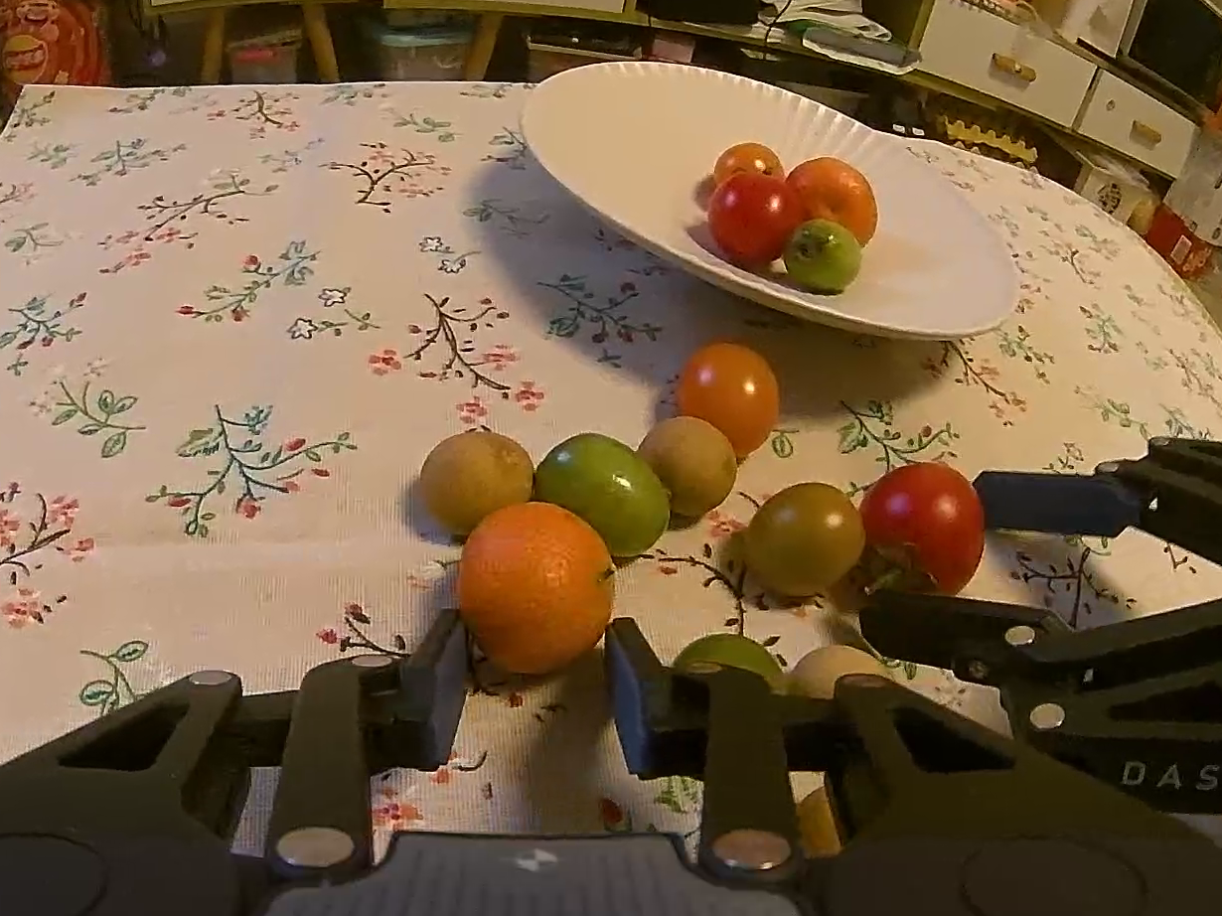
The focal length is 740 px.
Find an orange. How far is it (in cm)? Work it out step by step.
Location: (533, 569)
Opposite edges: (535, 502), (535, 673)
Size in the image = 673 - 502 = 171 px
Physical size ≈ 3.5 cm
Depth = focal length * physical size / size in the image = 740 * 3.5 / 171 = 15.1 cm
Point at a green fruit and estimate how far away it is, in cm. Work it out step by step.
Location: (593, 475)
Opposite edges: (552, 451), (662, 532)
Size in the image = sqrt((662 - 552)^2 + (532 - 451)^2) = 137 px
Physical size ≈ 3.4 cm
Depth = focal length * physical size / size in the image = 740 * 3.4 / 137 = 18.4 cm
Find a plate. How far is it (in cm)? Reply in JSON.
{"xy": [632, 138], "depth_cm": 29.9}
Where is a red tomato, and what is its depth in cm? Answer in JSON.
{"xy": [753, 215], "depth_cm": 25.4}
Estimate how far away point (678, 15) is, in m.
1.002
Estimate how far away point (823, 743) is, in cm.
9.0
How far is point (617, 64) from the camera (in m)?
0.307
